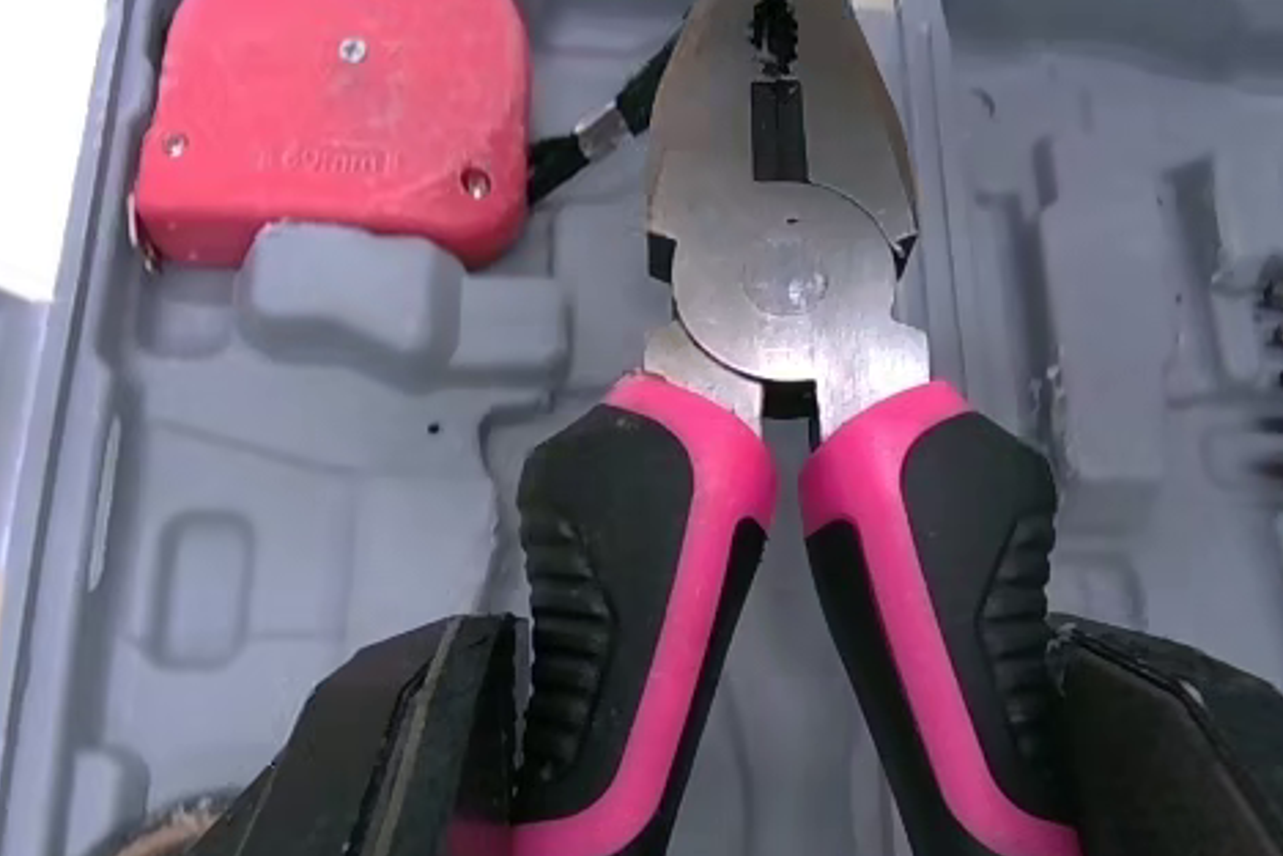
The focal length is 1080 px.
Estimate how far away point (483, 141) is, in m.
0.163
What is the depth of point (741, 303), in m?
0.102
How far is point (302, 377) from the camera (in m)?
0.164
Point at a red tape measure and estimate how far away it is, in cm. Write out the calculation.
Pixel: (324, 94)
Endpoints: (157, 94), (527, 94)
Size in pixels = 527 - 157 = 370 px
Physical size ≈ 5.6 cm
Distance = focal length × physical size / size in pixels = 1080 × 5.6 / 370 = 16.3 cm
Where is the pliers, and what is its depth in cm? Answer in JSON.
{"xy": [779, 300], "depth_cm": 10.2}
